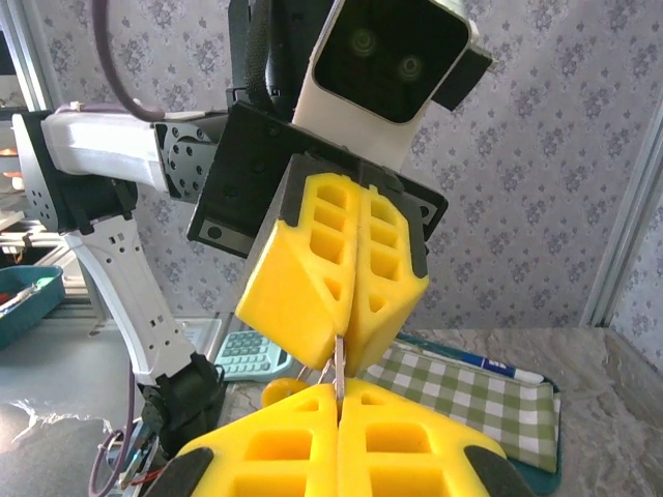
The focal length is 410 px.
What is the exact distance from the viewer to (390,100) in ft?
0.495

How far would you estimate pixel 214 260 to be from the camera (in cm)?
79.1

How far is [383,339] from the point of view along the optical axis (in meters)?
0.115

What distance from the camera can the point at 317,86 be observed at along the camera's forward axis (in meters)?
0.151

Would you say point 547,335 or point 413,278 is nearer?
point 413,278

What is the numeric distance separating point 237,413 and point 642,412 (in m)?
0.623

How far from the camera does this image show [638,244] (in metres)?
0.756

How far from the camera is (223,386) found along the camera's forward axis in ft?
2.149

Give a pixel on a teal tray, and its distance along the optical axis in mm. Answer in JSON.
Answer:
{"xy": [534, 471], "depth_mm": 518}

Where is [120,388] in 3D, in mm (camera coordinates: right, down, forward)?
(-345, 228, 653)

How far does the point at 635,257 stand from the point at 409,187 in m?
0.802

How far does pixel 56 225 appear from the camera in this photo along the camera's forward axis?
40.1 cm

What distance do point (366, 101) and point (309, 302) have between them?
0.287 feet

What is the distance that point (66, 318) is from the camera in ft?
2.678

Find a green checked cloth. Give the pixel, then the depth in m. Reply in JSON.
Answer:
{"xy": [466, 391], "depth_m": 0.643}

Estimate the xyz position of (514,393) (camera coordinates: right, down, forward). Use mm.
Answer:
(288, 230, 637)

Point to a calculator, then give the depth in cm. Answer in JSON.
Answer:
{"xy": [254, 357], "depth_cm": 69.2}

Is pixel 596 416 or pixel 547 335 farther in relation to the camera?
pixel 547 335

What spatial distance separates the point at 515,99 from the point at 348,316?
0.692m

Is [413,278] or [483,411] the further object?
[483,411]
